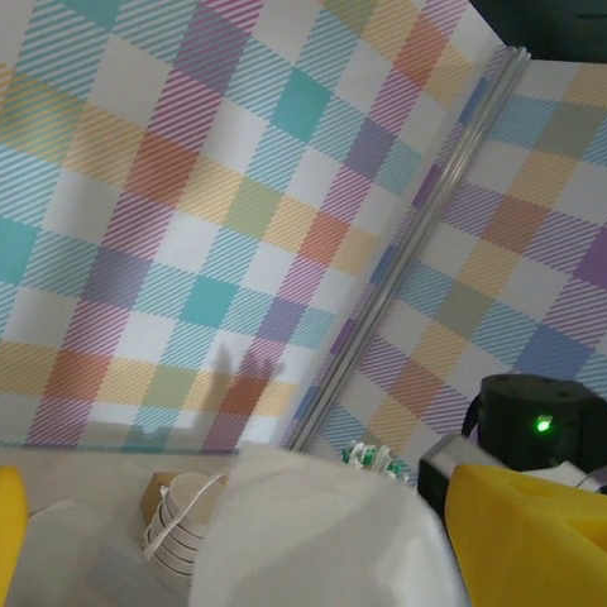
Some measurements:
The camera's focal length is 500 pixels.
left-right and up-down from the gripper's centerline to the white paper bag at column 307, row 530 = 3.1 cm right; 10.4 cm down
